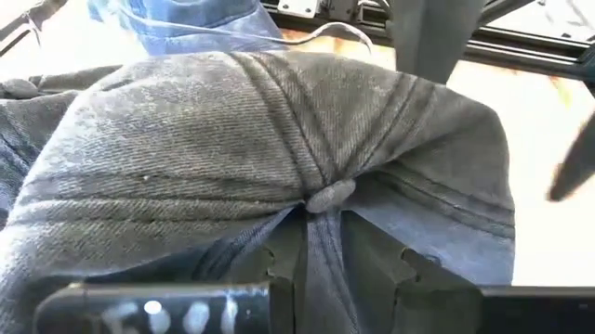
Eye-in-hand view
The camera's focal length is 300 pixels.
Relative to the gripper's current aim, how far over and up or down is the hat at x=278, y=147?
[A] left by 0.017 metres, down by 0.030 metres [B] left by 0.017 metres, up by 0.030 metres
[B]
